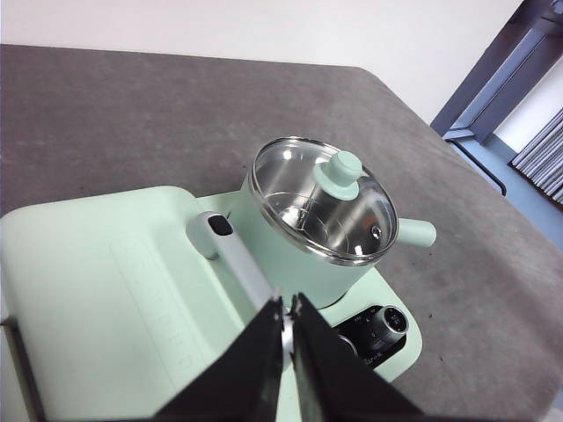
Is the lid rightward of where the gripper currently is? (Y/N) Y
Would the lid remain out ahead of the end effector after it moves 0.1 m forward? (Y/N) Y
